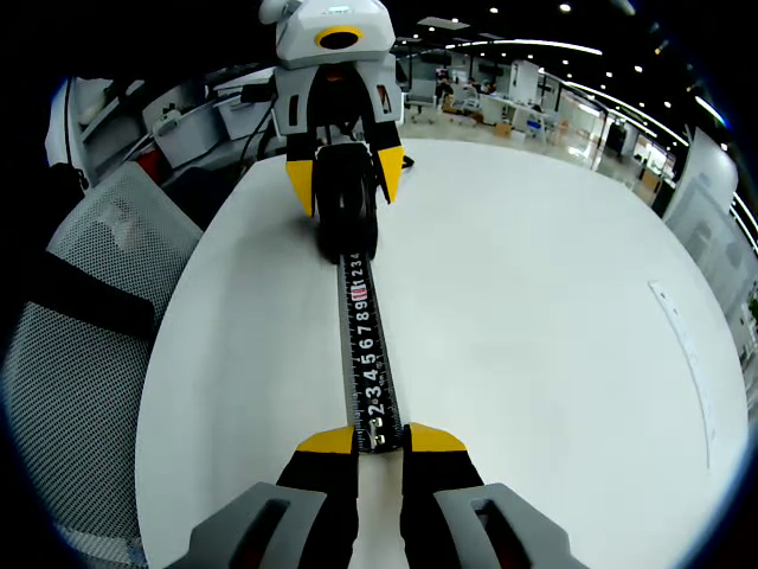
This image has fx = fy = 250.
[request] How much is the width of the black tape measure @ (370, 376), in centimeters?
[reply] roughly 2.4 cm
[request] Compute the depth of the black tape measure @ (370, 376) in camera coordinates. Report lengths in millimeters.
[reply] It's roughly 133 mm from the lens.
